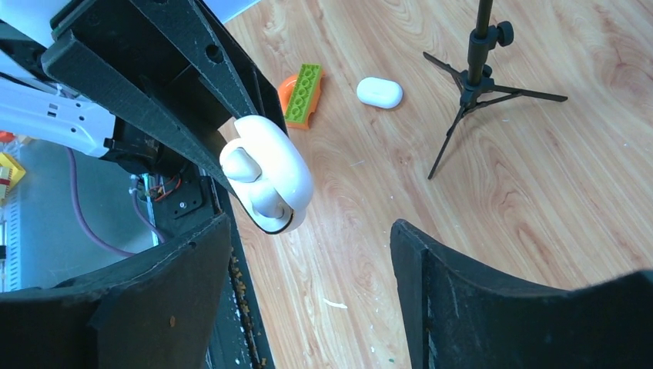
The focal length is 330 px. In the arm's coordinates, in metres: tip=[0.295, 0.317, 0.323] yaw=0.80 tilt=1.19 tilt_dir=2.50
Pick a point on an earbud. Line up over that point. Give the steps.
Earbud: pixel (266, 200)
Where the gripper would land: (391, 260)
Error right in the image ≈ -0.020 m
Error up in the image ≈ 0.010 m
Image right, in the arm's axes = (cos(yaw), sin(yaw)) = (cos(0.80), sin(0.80)) = (0.697, 0.717)
Image up, in the arm's axes = (-sin(yaw), cos(yaw)) = (-0.717, 0.697)
Move = error right * image right + error up * image up = -0.020 * (0.697, 0.717) + 0.010 * (-0.717, 0.697) = (-0.021, -0.007) m
Goal = tip + move = (0.295, 0.317) + (-0.021, -0.007) = (0.274, 0.310) m
Length of the move = sqrt((-0.021)^2 + (-0.007)^2) = 0.022 m
Lined up before the move (within 0.02 m)? 0.022 >= 0.02, so no
